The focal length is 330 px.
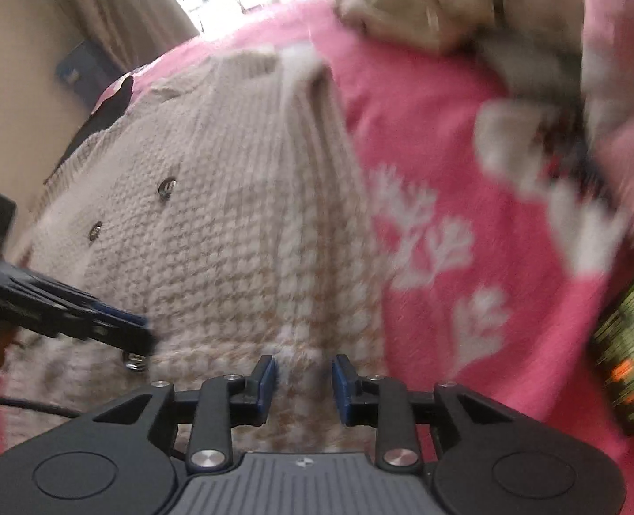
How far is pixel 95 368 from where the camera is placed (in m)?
0.209

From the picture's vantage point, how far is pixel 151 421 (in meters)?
0.062

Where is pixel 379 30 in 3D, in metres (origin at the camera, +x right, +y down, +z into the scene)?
(0.086, -0.318, 0.371)

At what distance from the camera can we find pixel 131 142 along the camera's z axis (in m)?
0.425

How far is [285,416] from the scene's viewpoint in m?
0.137

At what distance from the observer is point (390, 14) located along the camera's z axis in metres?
0.341

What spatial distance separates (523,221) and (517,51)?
19.7 centimetres

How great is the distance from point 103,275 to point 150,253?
68mm

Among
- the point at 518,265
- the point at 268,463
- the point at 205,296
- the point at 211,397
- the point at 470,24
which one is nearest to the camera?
the point at 268,463

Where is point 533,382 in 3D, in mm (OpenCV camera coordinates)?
(105, 58, 124)

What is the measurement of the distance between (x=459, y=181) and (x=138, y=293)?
0.841 ft

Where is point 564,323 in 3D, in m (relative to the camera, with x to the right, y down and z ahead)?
(0.128, 0.031, 0.131)

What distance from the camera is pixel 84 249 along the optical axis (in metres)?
0.328

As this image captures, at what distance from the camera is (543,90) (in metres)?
0.204

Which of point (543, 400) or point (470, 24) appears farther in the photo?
point (470, 24)

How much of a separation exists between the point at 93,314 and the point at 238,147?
18.5 cm

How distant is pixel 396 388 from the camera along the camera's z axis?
0.089 m

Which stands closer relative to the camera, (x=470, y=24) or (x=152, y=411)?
(x=152, y=411)

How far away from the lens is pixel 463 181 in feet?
0.674

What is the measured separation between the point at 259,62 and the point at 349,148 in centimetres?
25.1

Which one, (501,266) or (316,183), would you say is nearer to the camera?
(501,266)

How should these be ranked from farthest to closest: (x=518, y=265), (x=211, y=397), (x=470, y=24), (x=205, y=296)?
(x=470, y=24) → (x=205, y=296) → (x=518, y=265) → (x=211, y=397)

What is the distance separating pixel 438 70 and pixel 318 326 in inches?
11.94
